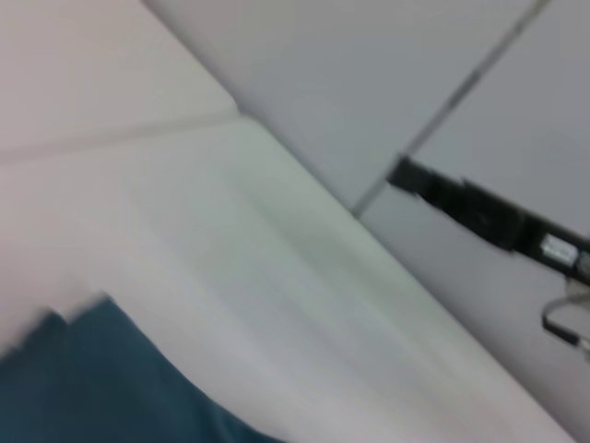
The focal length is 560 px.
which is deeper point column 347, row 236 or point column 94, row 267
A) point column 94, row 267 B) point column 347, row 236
B
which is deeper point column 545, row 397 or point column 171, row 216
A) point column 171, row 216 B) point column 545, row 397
B
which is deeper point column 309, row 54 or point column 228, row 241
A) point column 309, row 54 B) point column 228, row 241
A
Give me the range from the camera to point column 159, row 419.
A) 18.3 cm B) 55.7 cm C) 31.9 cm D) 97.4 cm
C
